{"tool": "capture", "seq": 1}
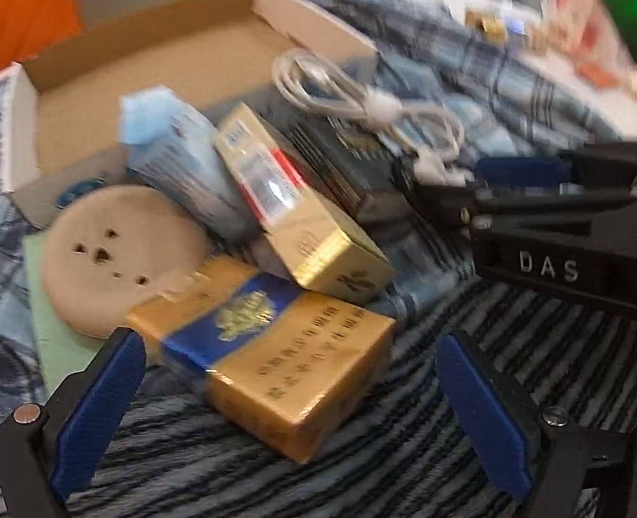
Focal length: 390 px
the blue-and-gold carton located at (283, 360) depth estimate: 113mm.
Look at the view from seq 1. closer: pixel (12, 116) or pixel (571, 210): Pixel (571, 210).
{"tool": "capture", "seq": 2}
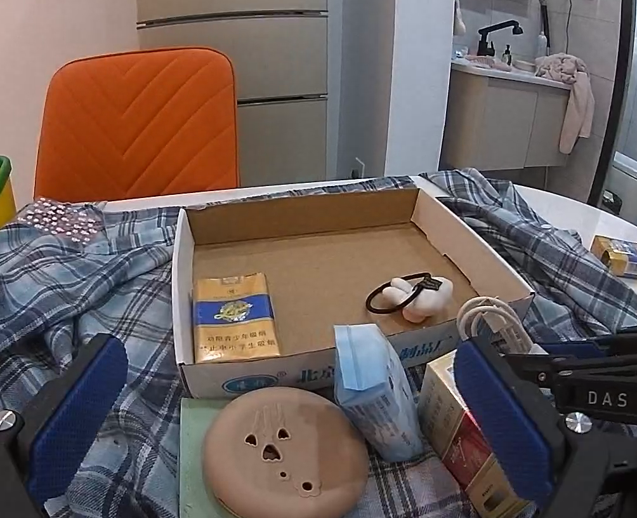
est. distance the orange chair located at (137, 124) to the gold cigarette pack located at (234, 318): 379mm.
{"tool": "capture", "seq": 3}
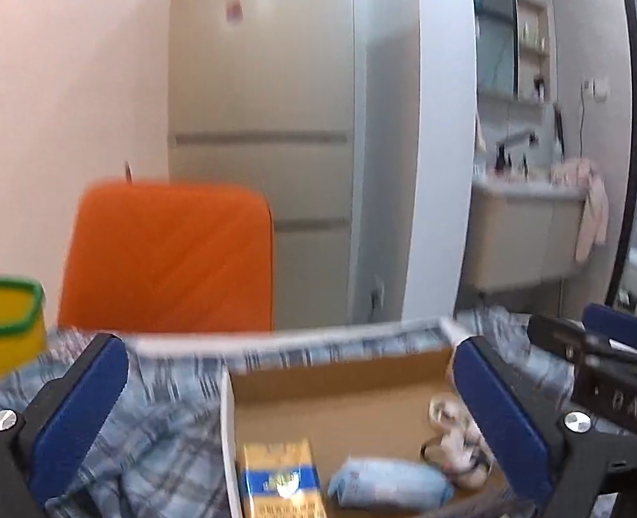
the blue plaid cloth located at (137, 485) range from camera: 231mm.
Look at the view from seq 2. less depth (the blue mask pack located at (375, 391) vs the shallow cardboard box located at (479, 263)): The blue mask pack.
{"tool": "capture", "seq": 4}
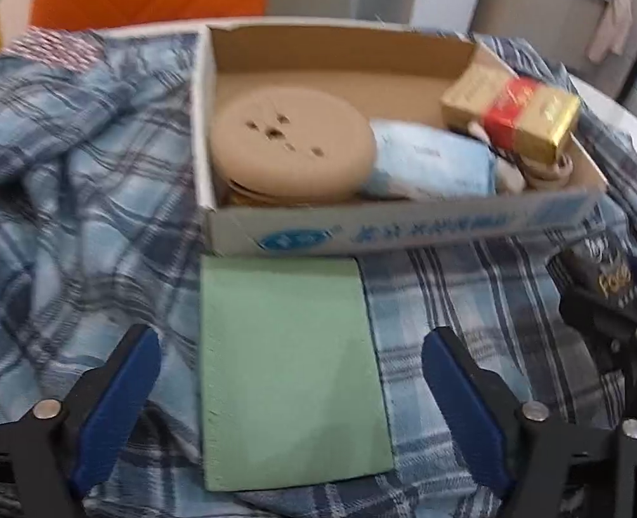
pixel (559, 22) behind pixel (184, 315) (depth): 964mm.
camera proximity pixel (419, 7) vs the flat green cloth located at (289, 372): The flat green cloth located at (289, 372).
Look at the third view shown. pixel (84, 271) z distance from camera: 542mm.
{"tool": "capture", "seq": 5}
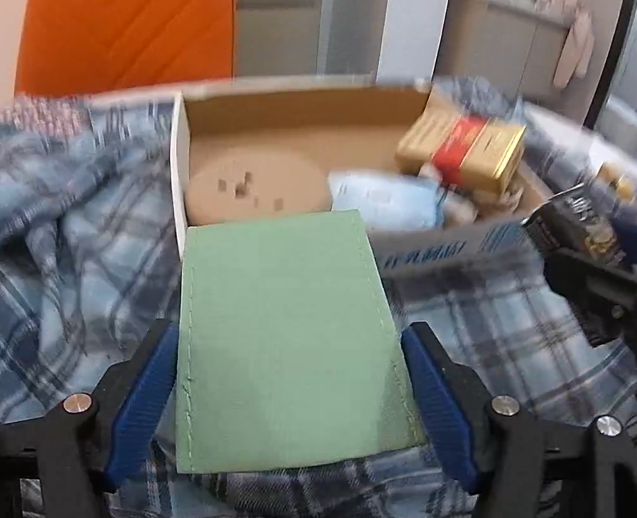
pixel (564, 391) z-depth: 183mm.
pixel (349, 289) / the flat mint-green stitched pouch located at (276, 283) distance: 24mm.
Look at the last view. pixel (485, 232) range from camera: 222mm.
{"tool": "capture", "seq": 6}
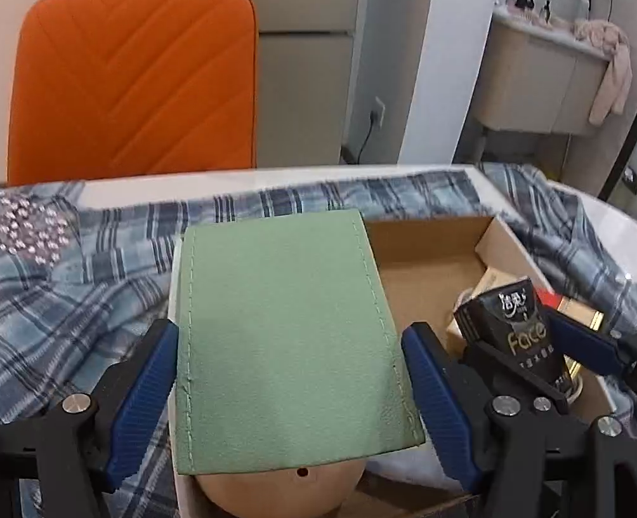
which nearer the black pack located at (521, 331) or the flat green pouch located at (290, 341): The flat green pouch.
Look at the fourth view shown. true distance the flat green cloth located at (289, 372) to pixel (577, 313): 127mm.
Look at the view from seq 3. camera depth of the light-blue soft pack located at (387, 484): 237mm.
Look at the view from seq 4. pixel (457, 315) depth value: 178mm.
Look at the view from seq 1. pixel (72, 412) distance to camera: 65mm.
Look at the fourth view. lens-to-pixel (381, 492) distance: 119mm.
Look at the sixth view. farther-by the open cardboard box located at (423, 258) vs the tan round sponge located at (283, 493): 156mm.
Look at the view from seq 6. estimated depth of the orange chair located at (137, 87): 355mm.
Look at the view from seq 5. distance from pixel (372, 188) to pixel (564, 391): 170mm.
